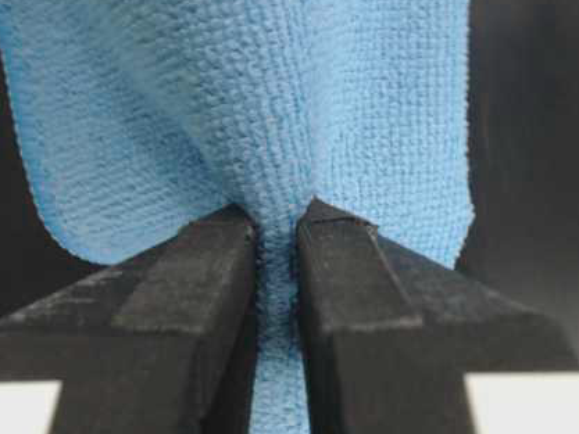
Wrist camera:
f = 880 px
[request] How far from the camera would you say pixel (x=531, y=70) is? [centimeters] Roughly is fine. Reply in plain English.
[reply] That's 31 cm.
[request] Along the viewing direction, how far away is pixel (x=479, y=129)? [centimeters] Roughly is fine. Reply in plain English.
[reply] Somewhere near 32 cm.
[request] What's the depth to pixel (x=9, y=219)? [centimeters] Roughly is fine. Reply in plain English.
[reply] About 33 cm from the camera.
[request] From pixel (x=531, y=70), how far is pixel (x=9, y=219)? [centimeters] Roughly is fine. Reply in plain English.
[reply] About 20 cm.
[request] Depth to pixel (x=4, y=250), please. [centimeters] Roughly is fine. Reply in plain English.
[reply] Its depth is about 33 cm.
[request] How far does the camera sit from pixel (x=517, y=108)? [centimeters] Roughly is fine. Reply in plain English.
[reply] 31 cm, roughly.
